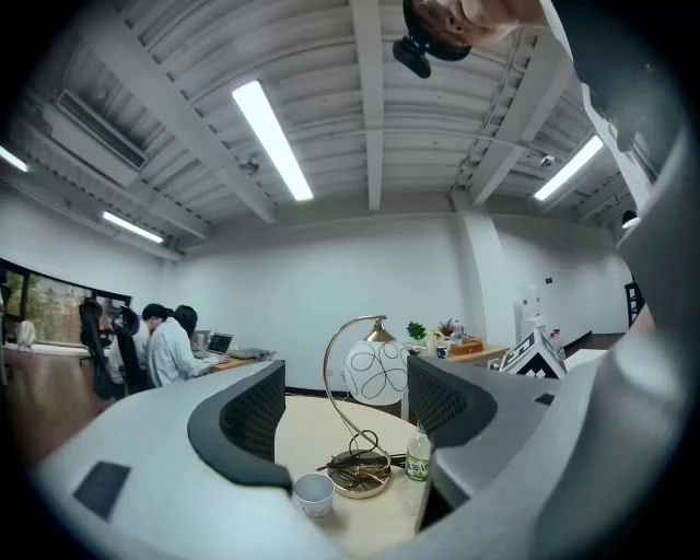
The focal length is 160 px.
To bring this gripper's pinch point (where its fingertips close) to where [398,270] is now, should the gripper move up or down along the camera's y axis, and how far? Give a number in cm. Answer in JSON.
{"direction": "up", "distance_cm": 13.0}

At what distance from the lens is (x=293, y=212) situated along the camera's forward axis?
8.410ft

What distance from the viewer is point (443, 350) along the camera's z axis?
1159 millimetres

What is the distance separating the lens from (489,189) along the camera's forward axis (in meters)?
1.723

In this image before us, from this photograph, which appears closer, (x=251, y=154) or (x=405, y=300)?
(x=251, y=154)

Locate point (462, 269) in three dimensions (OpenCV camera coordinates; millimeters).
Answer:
(1731, -97, 2183)

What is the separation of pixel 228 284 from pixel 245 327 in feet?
2.770

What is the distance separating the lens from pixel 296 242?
2.557m

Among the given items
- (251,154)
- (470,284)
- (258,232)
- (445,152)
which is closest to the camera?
(251,154)

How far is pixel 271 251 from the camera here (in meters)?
2.577

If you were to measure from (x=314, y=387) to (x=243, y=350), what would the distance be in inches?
47.55

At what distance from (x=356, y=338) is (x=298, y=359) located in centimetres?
90.3

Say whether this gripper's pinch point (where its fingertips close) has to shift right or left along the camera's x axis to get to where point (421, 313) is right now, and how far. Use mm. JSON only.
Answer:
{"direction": "right", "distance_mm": 1025}

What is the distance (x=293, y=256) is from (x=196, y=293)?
2.287 m

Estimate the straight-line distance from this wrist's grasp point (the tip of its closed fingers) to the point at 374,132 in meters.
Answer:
1.760

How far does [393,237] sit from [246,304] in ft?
8.401

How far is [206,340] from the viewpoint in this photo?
143.7 centimetres

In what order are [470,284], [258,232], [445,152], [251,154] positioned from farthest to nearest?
[258,232] > [470,284] > [445,152] > [251,154]

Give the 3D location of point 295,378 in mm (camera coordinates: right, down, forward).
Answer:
(-748, 1513, 2129)

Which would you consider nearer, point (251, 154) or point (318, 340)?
point (251, 154)

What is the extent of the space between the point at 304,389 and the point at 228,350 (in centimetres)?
133.8

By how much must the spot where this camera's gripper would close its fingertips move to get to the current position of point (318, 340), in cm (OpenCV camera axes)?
(-40.3, 85.8, 209.9)

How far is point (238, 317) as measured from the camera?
241.1cm

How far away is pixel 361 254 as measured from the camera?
7.857ft

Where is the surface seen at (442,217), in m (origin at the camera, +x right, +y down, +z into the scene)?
(1.553, -0.961, 2.379)

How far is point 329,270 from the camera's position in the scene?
2.394m

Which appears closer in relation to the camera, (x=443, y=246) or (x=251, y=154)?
(x=251, y=154)
